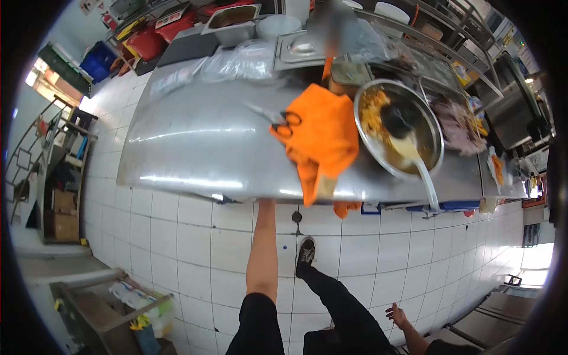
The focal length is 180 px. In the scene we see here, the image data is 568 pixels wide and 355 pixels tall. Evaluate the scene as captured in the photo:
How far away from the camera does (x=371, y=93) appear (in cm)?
34.5

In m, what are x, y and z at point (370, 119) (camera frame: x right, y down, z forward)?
(0.191, -0.137, 0.350)

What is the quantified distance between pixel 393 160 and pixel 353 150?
0.112 metres

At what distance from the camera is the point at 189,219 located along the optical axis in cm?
123.2

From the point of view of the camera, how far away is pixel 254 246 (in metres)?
0.453

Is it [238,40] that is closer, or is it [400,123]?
[400,123]

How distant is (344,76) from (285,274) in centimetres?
117.4

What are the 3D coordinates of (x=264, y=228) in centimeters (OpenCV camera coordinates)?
(-5.2, 12.7, 48.0)

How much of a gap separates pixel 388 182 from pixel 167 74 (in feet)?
2.278

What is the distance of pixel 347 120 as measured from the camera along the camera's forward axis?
340 millimetres

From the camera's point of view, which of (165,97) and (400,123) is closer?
(400,123)

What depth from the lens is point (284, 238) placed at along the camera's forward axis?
117.8 centimetres

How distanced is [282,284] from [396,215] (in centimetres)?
99.8

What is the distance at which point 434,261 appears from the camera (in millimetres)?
1089

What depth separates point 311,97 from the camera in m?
0.363

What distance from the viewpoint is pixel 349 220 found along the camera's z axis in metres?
1.195

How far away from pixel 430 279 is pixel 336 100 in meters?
1.763

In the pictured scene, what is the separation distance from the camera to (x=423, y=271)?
1070 millimetres

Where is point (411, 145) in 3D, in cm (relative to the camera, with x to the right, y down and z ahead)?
(28.4, -8.0, 32.2)

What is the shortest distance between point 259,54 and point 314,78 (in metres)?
0.159
